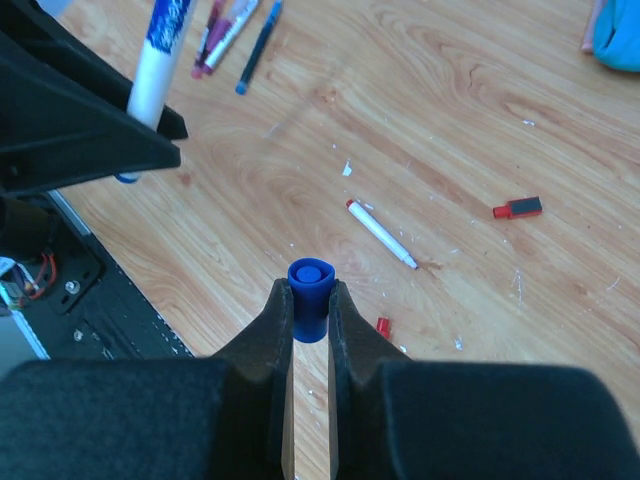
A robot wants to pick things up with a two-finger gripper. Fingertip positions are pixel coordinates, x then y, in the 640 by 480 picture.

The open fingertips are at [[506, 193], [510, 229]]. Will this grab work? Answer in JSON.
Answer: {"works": true}

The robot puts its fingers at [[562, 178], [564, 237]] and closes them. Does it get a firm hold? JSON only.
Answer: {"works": false, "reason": "misses"}

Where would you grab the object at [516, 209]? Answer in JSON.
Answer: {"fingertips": [[511, 190], [518, 231]]}

